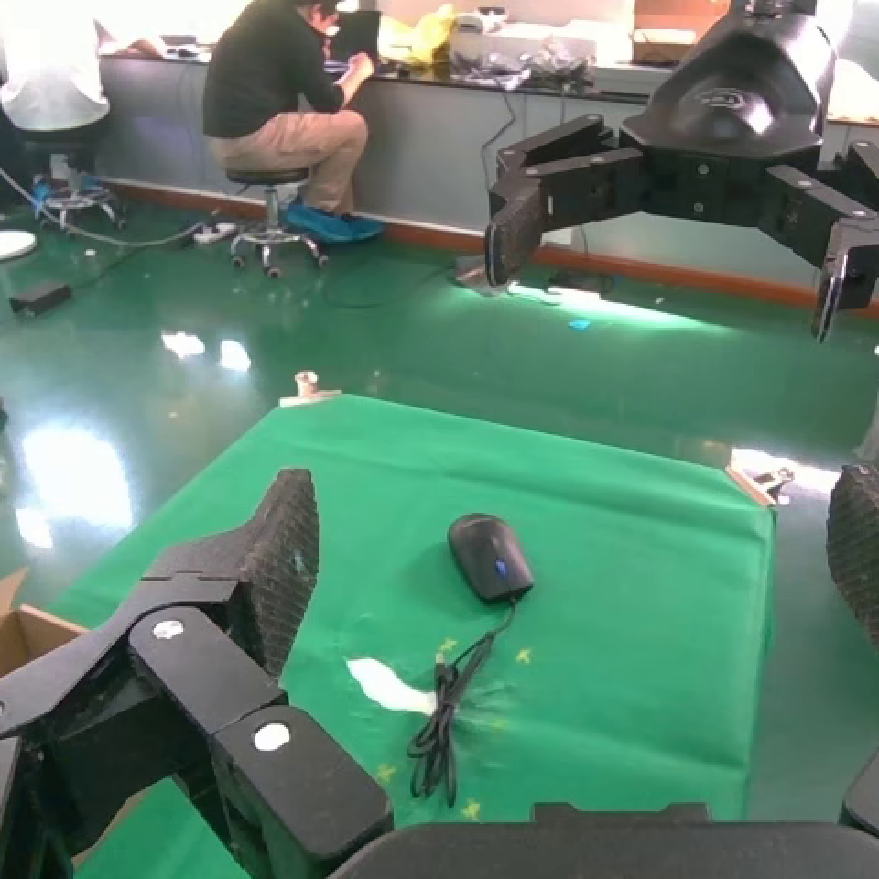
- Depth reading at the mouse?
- Roughly 0.709 m.
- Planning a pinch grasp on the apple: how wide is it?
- Not found.
